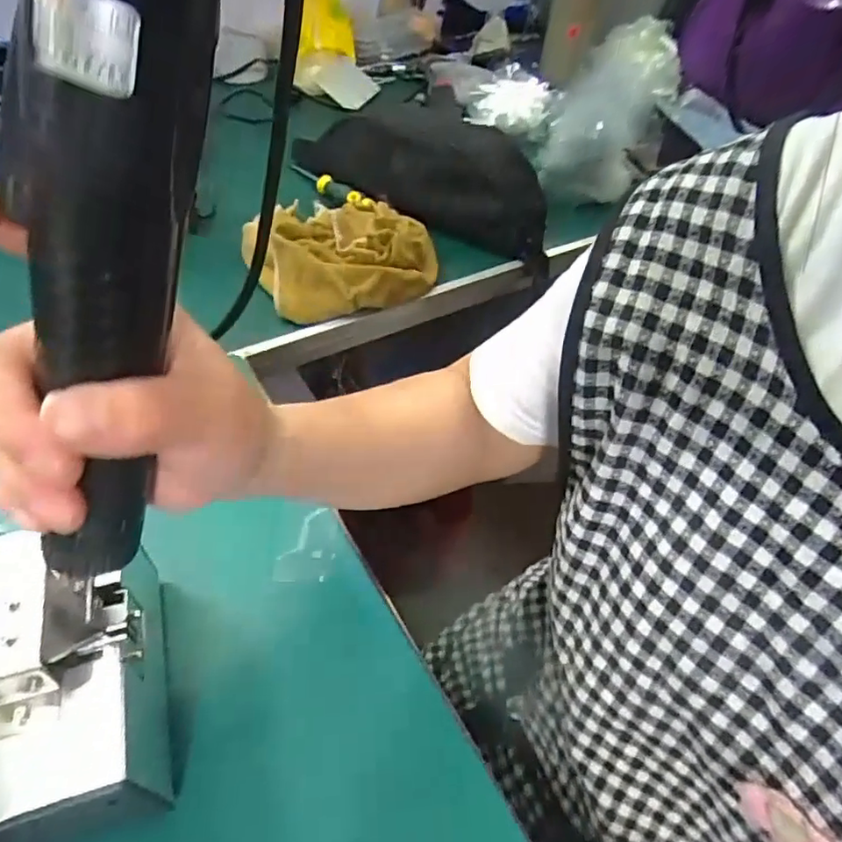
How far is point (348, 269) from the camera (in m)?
0.504
